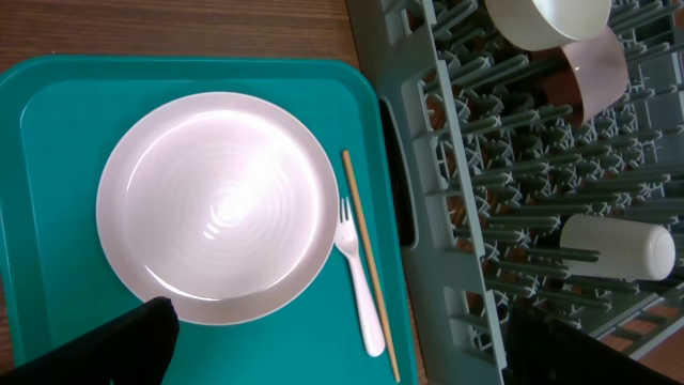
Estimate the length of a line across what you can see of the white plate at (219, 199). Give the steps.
True size ≈ 18.5 cm
Edge pixels: (112, 154), (325, 260)
Size in the image = √((325 − 112)² + (260 − 154)²) = 238 px
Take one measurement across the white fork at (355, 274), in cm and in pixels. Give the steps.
True size ≈ 14.4 cm
Edge pixels: (340, 214), (376, 357)
Size in the image = √((376 − 340)² + (357 − 214)²) = 147 px
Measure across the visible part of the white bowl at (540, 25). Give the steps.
True size ≈ 8.6 cm
Edge pixels: (496, 25), (605, 25)
Size in the image = 605 − 496 = 109 px
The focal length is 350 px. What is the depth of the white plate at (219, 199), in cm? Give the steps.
Depth = focal length × true size ÷ size in the image = 350 × 18.5 ÷ 238 = 27.2 cm
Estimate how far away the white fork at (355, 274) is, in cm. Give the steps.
Depth = focal length × true size ÷ size in the image = 350 × 14.4 ÷ 147 = 34.3 cm
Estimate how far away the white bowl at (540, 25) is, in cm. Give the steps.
Depth = focal length × true size ÷ size in the image = 350 × 8.6 ÷ 109 = 27.6 cm
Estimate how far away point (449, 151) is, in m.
0.29
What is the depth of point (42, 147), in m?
0.25
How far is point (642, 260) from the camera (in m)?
0.32
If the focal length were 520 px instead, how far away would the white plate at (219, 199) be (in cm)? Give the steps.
Depth = focal length × true size ÷ size in the image = 520 × 18.5 ÷ 238 = 40.4 cm
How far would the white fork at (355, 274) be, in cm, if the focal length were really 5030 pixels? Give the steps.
Depth = focal length × true size ÷ size in the image = 5030 × 14.4 ÷ 147 = 492.7 cm
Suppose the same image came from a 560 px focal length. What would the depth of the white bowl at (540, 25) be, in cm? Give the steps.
Depth = focal length × true size ÷ size in the image = 560 × 8.6 ÷ 109 = 44.2 cm
